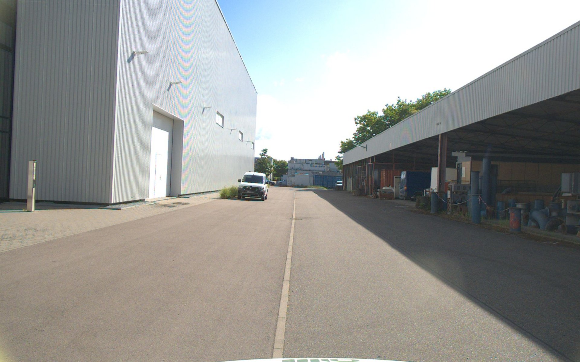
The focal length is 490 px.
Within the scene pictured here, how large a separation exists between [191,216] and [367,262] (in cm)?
992

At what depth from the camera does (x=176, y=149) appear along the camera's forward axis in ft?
96.0

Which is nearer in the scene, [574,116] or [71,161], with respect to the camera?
[71,161]

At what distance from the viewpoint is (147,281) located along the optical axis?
22.0 feet

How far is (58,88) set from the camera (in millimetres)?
18169

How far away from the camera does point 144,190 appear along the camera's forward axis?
72.3 ft

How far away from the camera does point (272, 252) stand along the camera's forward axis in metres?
10.3

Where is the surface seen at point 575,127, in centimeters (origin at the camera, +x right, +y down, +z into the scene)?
(1626, -278, 2822)

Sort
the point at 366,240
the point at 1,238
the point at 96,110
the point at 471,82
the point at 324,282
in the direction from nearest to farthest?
the point at 324,282 → the point at 1,238 → the point at 366,240 → the point at 96,110 → the point at 471,82

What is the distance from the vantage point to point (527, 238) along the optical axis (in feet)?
44.9

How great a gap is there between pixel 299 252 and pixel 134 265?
3.62 metres

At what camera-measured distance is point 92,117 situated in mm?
18266

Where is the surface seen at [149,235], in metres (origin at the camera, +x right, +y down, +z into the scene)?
(-3.39, 1.27, 11.38)

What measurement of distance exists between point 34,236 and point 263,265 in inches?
200

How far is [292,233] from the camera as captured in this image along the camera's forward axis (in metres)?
14.3

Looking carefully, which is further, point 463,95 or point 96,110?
point 463,95

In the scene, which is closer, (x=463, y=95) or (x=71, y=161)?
(x=71, y=161)

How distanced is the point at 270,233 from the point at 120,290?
7.88 meters

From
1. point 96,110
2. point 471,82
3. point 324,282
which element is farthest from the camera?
point 471,82

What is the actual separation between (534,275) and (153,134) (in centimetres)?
2093

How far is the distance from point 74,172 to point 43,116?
2.29 metres

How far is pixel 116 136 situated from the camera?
18.4 metres

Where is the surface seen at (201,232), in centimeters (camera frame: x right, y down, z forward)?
(-245, 136, 1277)
